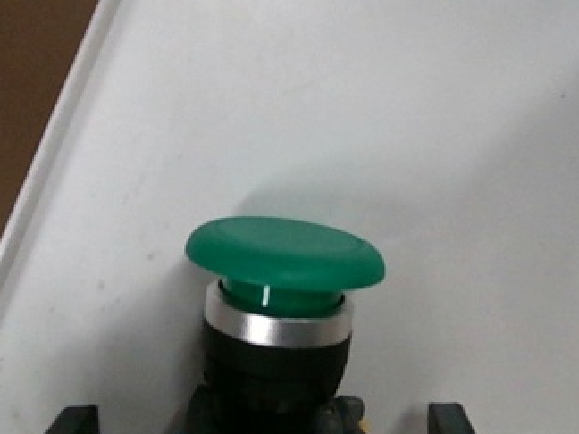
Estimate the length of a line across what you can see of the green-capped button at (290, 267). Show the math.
Actual size ≈ 3.6 cm
Edge pixels: (187, 251), (376, 282)
Size in the image = √((376 - 187)² + (282 - 251)²) = 192 px
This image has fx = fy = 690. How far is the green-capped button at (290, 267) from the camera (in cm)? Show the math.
Distance from the camera = focal length × actual size / size in the image = 690 × 3.6 / 192 = 12.9 cm
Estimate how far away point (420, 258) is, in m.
0.160
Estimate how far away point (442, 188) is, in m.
0.159
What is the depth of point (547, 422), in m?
0.165
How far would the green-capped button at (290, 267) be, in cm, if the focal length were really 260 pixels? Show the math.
Distance from the camera = focal length × actual size / size in the image = 260 × 3.6 / 192 = 4.9 cm
